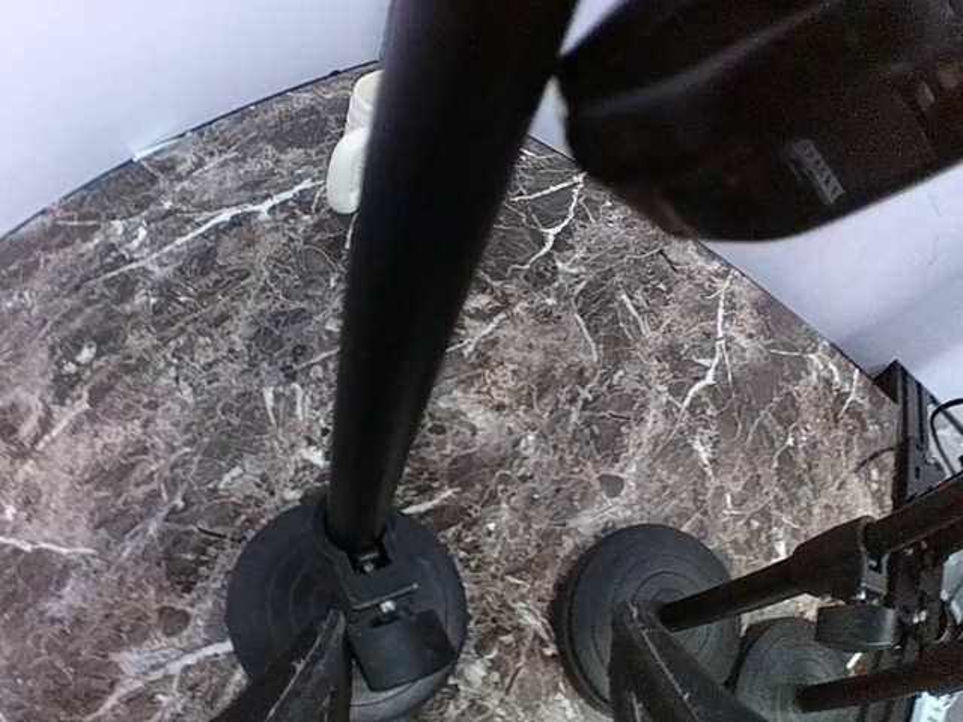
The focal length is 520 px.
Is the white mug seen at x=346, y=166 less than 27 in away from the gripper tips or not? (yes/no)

Yes.

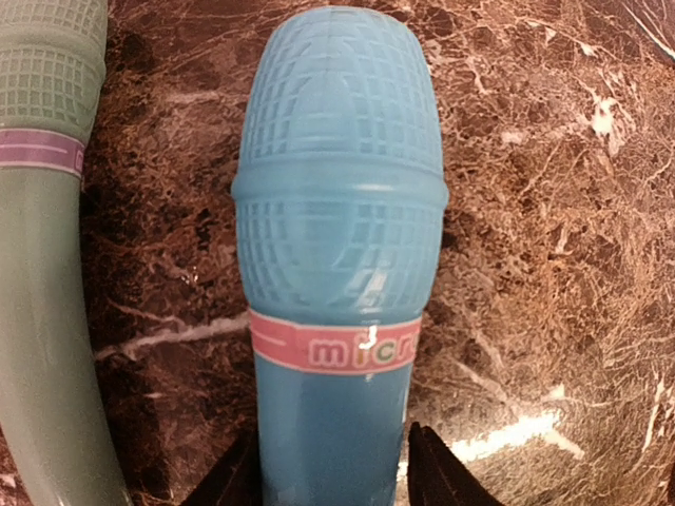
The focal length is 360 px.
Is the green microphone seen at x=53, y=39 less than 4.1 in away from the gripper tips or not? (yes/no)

No.

